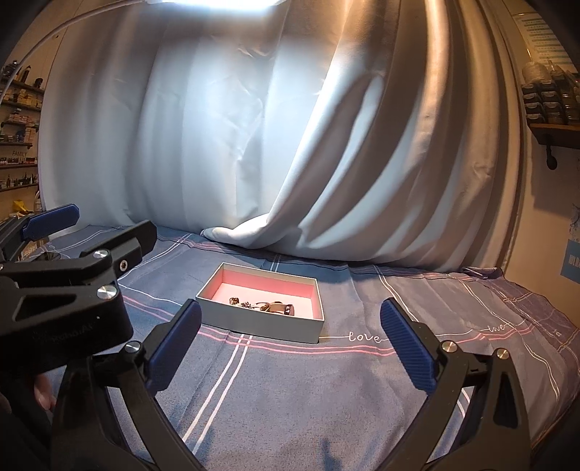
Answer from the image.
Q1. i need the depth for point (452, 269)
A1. About 67.8 cm.

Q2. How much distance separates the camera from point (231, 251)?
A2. About 62.5 cm.

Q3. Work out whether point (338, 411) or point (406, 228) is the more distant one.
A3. Point (406, 228).

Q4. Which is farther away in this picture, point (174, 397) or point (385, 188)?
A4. Point (385, 188).

